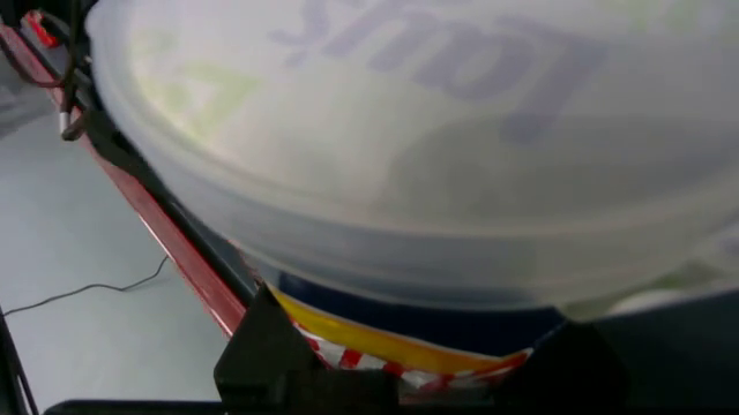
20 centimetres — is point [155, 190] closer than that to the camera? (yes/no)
no
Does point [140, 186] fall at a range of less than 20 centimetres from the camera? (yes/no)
no
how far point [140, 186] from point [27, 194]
approximately 178 centimetres
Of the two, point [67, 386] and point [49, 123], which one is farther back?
point [49, 123]
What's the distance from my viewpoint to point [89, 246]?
approximately 143 centimetres
